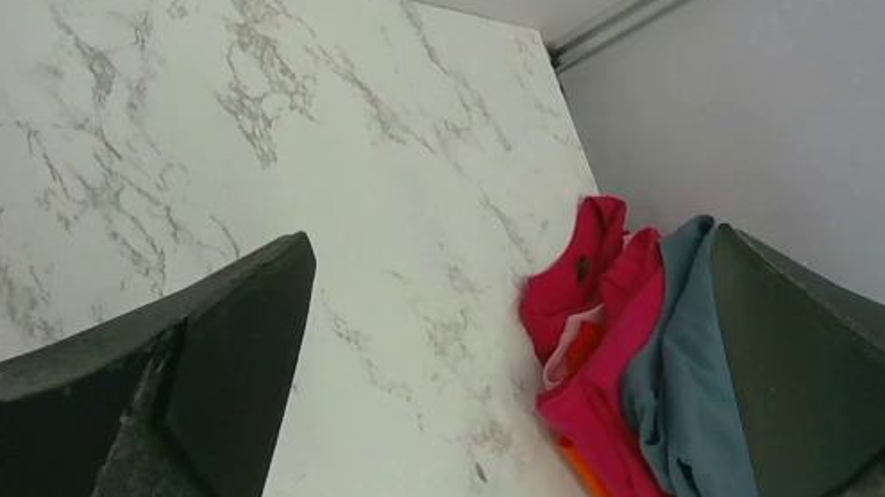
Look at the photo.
<question>Find the left/right offset of the blue-grey cloth located at (x=678, y=404) relative to the tips of the gripper. [m] Digits only. Use signs: + is left.</question>
<answer>-0.10</answer>
<question>find the forward offset of the blue-grey cloth located at (x=678, y=404) from the fingertips along the gripper's pointing direction
[m] Digits only.</question>
<answer>0.08</answer>
